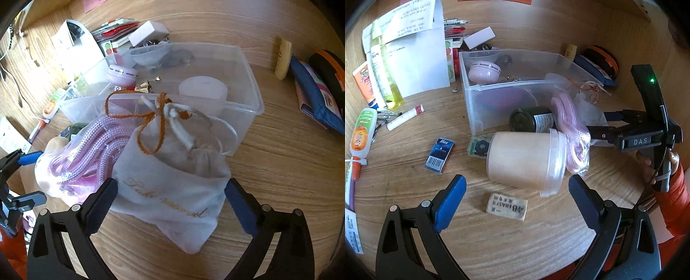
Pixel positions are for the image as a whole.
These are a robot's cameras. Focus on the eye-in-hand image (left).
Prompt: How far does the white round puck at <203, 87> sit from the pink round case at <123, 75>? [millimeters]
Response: 137 millimeters

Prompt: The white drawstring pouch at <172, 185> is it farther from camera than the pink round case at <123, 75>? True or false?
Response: false

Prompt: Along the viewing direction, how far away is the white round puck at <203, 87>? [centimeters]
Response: 16.0 centimeters

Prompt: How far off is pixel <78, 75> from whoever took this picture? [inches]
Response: 11.3 inches

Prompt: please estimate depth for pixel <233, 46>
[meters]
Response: 0.148 meters

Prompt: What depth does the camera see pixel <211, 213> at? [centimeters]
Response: 9.2 centimeters

